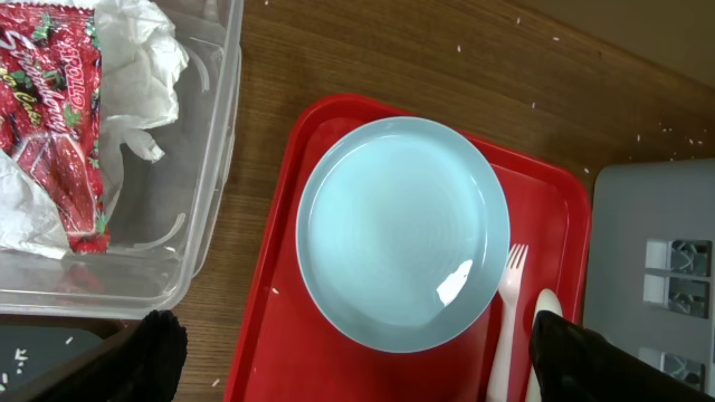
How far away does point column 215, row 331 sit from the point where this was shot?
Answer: 26.2 cm.
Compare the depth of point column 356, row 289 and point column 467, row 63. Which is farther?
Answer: Point column 467, row 63.
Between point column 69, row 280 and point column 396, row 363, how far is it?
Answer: 23.8 cm.
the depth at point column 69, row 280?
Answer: 21.6 cm.
